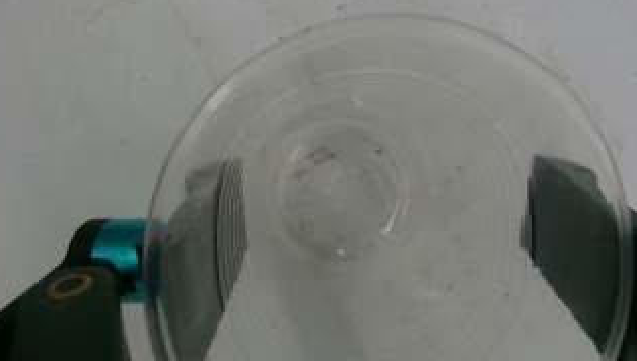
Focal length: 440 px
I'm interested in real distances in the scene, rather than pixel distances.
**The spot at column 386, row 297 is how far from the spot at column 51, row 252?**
11.6 cm.

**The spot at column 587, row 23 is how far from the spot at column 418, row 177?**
9.5 cm.

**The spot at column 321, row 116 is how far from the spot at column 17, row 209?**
11.0 cm.

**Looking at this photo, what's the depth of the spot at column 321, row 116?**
16.0 cm.

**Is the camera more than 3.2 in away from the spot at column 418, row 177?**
Yes.

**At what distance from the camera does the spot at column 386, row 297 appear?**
15.5 cm.

